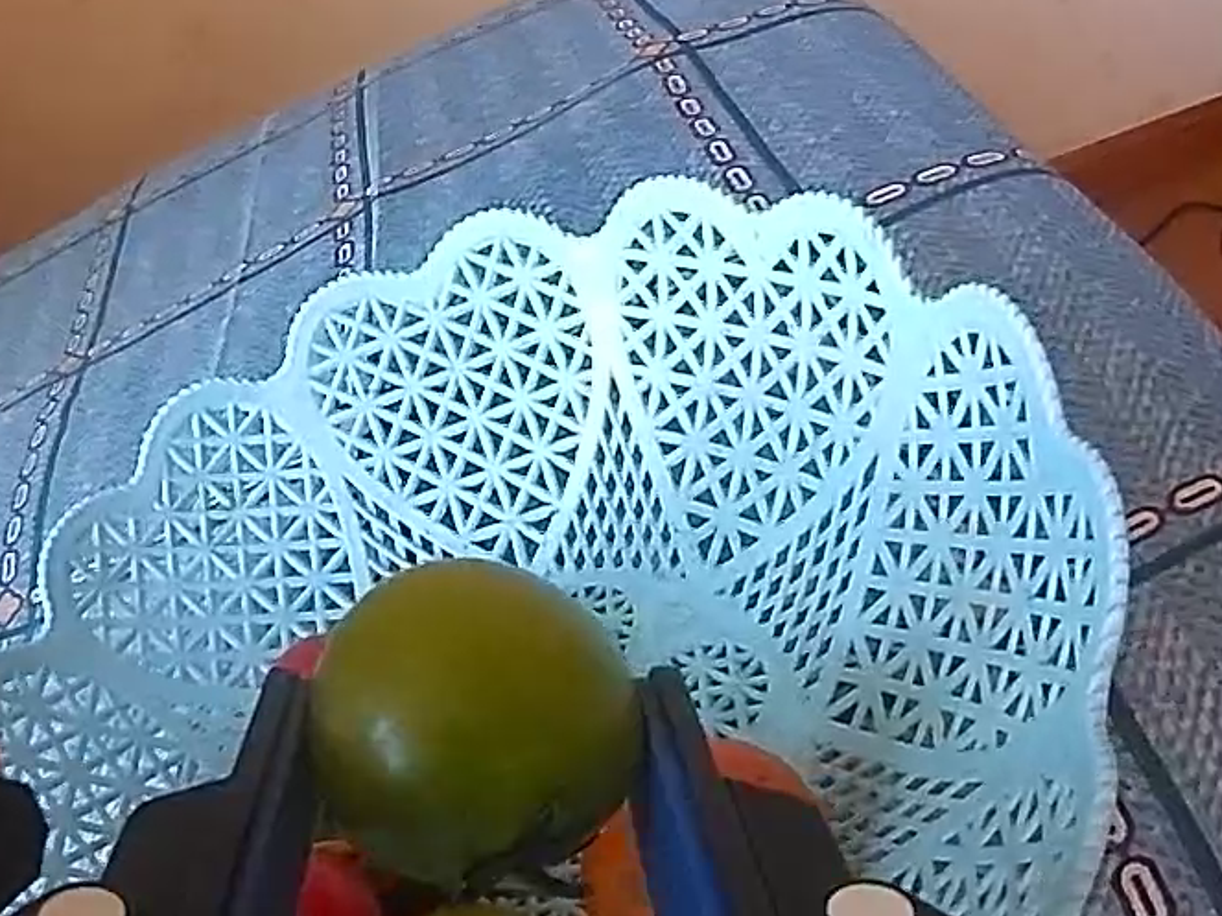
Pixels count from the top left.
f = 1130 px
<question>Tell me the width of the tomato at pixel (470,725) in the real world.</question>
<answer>3.3 cm.</answer>
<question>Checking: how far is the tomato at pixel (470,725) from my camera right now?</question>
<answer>10.5 cm.</answer>
